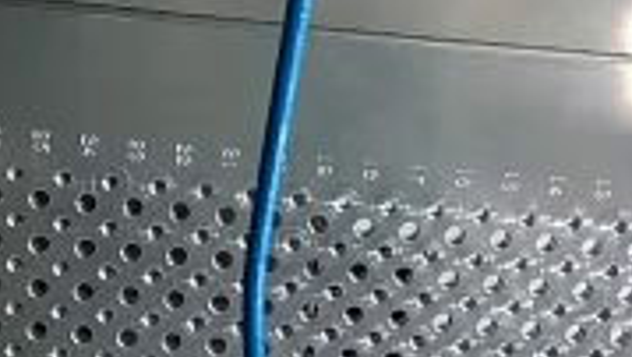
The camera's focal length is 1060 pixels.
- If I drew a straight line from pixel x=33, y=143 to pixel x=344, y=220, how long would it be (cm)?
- 13.5cm
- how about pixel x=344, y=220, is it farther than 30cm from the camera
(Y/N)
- Y
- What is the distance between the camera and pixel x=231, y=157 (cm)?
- 45.2cm
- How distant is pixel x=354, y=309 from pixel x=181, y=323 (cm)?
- 7.8cm
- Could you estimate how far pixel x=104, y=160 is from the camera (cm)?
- 45.1cm
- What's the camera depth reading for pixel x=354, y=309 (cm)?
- 47.3cm
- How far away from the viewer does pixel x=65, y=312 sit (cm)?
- 46.6cm
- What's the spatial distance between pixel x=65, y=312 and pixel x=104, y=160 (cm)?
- 7.2cm
